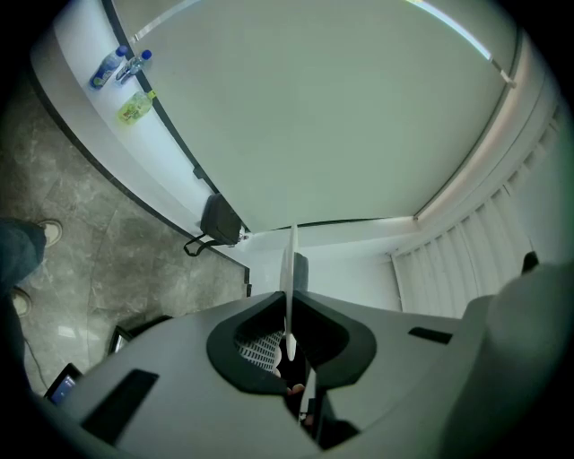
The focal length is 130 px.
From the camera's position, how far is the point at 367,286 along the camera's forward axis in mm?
1972

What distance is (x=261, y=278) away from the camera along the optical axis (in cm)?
228.7

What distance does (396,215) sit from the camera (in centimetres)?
132.6

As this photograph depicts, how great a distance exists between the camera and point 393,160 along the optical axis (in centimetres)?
69.0

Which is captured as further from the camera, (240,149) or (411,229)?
(411,229)

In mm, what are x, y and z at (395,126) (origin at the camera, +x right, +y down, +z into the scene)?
(571, -519, 499)

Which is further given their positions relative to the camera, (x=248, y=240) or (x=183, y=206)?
(x=248, y=240)

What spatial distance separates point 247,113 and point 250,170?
0.329 metres

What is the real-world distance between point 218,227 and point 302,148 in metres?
0.720

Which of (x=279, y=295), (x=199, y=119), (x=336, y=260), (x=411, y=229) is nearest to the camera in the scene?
(x=279, y=295)

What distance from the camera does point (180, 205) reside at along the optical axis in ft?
2.237

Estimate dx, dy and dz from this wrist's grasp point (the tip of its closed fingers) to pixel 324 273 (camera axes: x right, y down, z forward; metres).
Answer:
(0.643, 0.763, 2.071)

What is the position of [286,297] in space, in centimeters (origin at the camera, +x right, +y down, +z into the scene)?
(0.1, 5.5, 9.8)

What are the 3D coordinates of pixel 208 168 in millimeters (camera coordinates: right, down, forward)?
(-457, -337, 708)

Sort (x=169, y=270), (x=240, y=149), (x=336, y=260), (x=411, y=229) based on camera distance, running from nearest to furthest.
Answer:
(x=240, y=149) → (x=169, y=270) → (x=411, y=229) → (x=336, y=260)

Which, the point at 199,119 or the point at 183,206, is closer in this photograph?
the point at 199,119

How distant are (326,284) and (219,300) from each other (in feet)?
5.346

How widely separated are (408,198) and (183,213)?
6.192ft

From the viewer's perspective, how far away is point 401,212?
1.275 metres

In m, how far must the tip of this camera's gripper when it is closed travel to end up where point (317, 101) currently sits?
0.673

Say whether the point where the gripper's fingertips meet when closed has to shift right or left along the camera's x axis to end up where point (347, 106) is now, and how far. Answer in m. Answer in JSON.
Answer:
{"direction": "right", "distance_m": 0.263}

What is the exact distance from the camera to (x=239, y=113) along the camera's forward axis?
1.525 ft

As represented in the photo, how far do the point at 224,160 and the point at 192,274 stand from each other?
1.082 metres

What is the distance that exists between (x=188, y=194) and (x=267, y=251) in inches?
37.53

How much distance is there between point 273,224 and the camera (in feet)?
4.487

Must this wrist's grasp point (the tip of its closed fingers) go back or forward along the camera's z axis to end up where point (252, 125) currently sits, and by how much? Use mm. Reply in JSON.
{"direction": "forward", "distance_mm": 414}

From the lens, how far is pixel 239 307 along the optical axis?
76 mm
